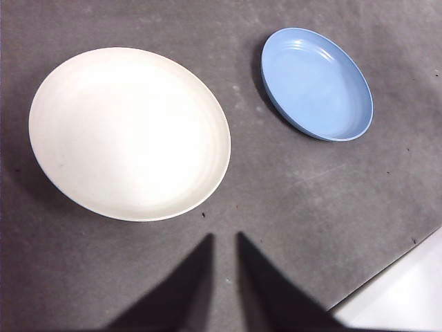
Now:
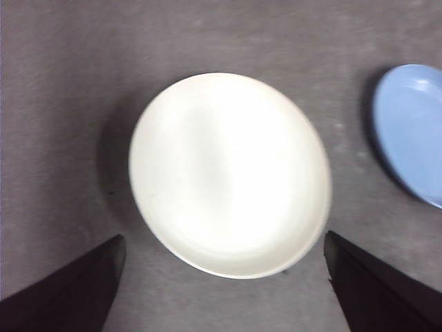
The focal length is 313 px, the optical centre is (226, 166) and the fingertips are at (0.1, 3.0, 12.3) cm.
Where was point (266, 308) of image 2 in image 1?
[190, 248]
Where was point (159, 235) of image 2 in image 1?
[73, 198]
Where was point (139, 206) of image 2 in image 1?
[47, 176]
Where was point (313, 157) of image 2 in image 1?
[213, 112]
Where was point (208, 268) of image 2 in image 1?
[126, 217]
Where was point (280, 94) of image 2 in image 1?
[173, 62]
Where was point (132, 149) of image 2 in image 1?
[31, 126]
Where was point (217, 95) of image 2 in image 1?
[111, 69]
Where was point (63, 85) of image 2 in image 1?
out of view
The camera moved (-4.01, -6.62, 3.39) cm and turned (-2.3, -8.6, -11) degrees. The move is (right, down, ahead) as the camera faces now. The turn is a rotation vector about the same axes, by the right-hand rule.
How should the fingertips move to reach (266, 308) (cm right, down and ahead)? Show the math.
In image 1: (190, 248)
Lens distortion: small
With the camera's turn undone = (190, 248) rotated by (2.3, 8.6, 11) degrees = (223, 230)
Parallax in y = 230 - 308 = -78 px
Pixels from centre = 230 - 166 = 64 px
Depth = (focal length * move down - pixels from centre * move ahead) / parallax = (313 * (-6.62) - 64 * 3.39) / (-78) = (-2072.06 - 216.96) / (-78) = -2289.02 / (-78) = 29.3 cm
Right of the camera = (x - centre x) * depth / focal length = (266 - 226) * 29.3 / 313 = 3.7 cm
Down from the camera = (y - centre y) * depth / focal length = (308 - 166) * 29.3 / 313 = 13.3 cm
Offset = (right, down, depth) - fingertips = (3.7, 13.3, 29.3) - (0.1, 3.0, 12.3) = (3.6, 10.3, 17.0) cm
Would the fingertips close on that exact spot? no
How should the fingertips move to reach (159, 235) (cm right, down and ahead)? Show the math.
In image 1: (73, 198)
Lens distortion: small
With the camera's turn undone = (73, 198) rotated by (2.3, 8.6, 11) degrees = (126, 160)
Parallax in y = 160 - 235 = -75 px
Pixels from centre = 160 - 166 = -6 px
Depth = (focal length * move down - pixels from centre * move ahead) / parallax = (313 * (-6.62) - (-6) * 3.39) / (-75) = (-2072.06 - (-20.34)) / (-75) = -2051.72 / (-75) = 27.4 cm
Right of the camera = (x - centre x) * depth / focal length = (159 - 226) * 27.4 / 313 = -5.9 cm
Down from the camera = (y - centre y) * depth / focal length = (235 - 166) * 27.4 / 313 = 6.0 cm
Offset = (right, down, depth) - fingertips = (-5.9, 6.0, 27.4) - (0.1, 3.0, 12.3) = (-6.0, 3.0, 15.1) cm
Would the fingertips close on that exact spot? no
